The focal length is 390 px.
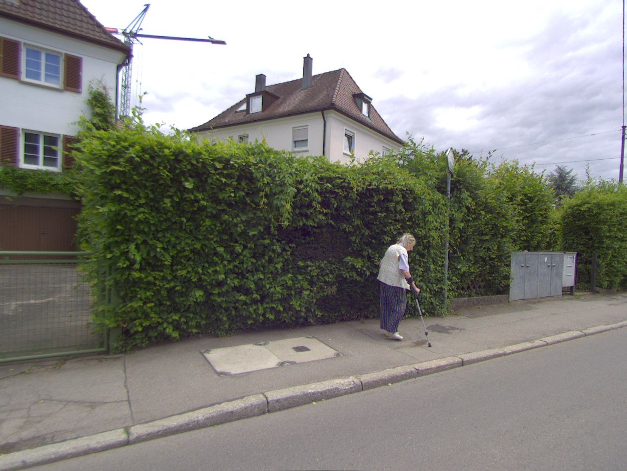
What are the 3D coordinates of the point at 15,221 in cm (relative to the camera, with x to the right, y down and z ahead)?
(-1031, -45, 1372)

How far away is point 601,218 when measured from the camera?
10863mm

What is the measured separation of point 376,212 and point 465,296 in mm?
3002

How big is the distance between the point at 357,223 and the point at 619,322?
5.60 metres

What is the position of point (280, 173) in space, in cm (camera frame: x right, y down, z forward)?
(-45, -80, 525)

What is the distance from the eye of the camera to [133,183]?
4.59 m

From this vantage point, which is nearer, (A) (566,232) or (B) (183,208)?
(B) (183,208)

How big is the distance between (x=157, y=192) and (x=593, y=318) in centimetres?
808

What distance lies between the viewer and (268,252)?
217 inches

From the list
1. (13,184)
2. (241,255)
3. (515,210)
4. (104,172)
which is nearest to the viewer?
(104,172)

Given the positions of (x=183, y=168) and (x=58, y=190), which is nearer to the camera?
(x=183, y=168)

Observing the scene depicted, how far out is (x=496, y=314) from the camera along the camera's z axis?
7.10 metres

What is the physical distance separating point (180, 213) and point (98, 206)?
1.02 metres

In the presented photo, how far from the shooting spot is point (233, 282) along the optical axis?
5.34 m

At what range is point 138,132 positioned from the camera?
494cm

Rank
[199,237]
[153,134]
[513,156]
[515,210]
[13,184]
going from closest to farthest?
[153,134] → [199,237] → [515,210] → [513,156] → [13,184]

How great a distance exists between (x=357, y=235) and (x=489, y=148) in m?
4.15

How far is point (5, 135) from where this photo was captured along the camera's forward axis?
13.4m

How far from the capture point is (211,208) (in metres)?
5.05

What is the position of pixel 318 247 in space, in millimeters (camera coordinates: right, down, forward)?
(68, 174, 5907)

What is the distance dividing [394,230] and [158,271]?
12.5 ft

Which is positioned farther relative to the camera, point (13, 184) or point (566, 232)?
point (13, 184)

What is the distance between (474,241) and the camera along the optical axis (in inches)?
319
